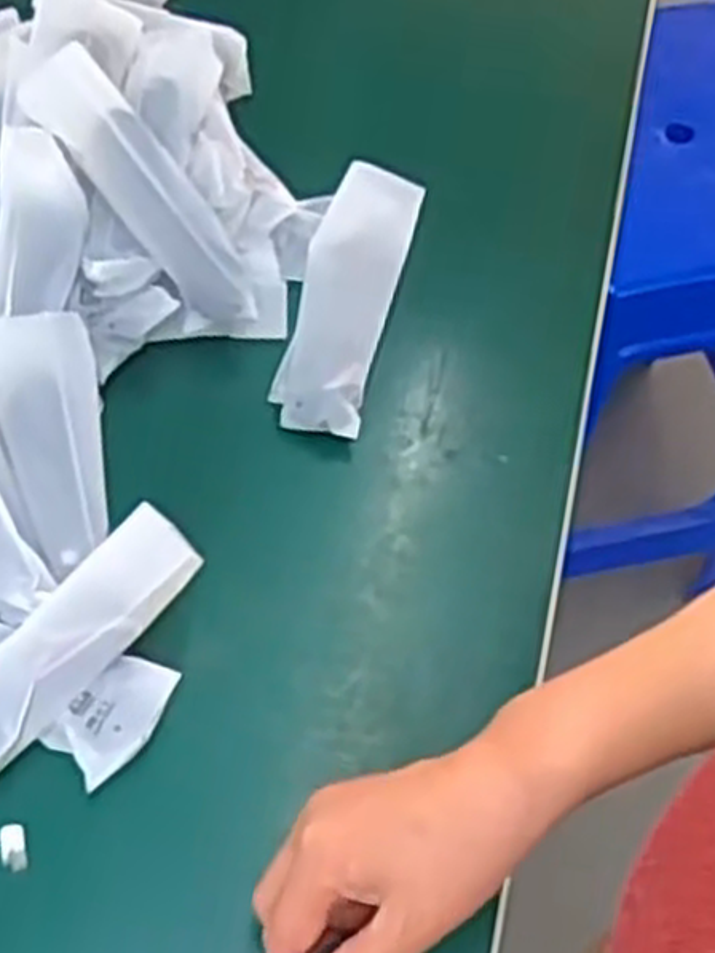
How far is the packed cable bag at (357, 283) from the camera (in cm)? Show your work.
Opposite edges: (380, 167), (305, 434)
Actual size ≈ 14.6 cm
Size in pixels = sqrt((380 - 305)^2 + (434 - 167)^2) = 277 px
Focal length ≈ 1220 px
Distance = focal length * actual size / size in pixels = 1220 * 14.6 / 277 = 64.3 cm
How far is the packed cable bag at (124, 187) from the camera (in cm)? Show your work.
Opposite edges: (38, 65), (251, 324)
Actual size ≈ 16.8 cm
Size in pixels = sqrt((251 - 38)^2 + (324 - 65)^2) = 335 px
Distance = focal length * actual size / size in pixels = 1220 * 16.8 / 335 = 61.2 cm
